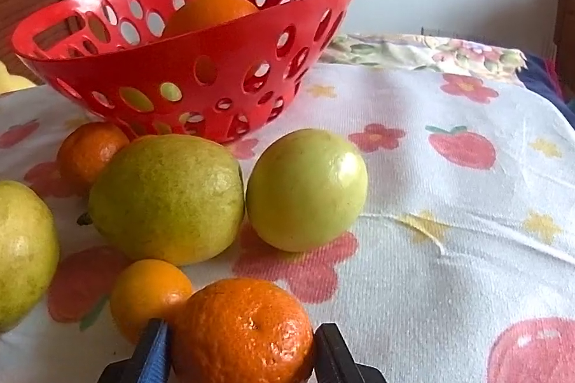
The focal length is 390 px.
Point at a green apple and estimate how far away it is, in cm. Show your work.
Position in the image: (306, 189)
Edges: (247, 219), (364, 160)
Span in the image = √((364 − 247)² + (219 − 160)²) = 131 px
Real span ≈ 5.5 cm
Distance from the camera = focal length × real span / span in the image = 390 × 5.5 / 131 = 16.4 cm
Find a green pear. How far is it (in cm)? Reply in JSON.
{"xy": [166, 199], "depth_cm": 14.4}
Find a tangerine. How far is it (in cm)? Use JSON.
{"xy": [246, 348], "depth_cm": 10.1}
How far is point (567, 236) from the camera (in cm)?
15.4
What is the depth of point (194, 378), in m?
0.10
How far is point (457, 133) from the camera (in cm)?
23.0
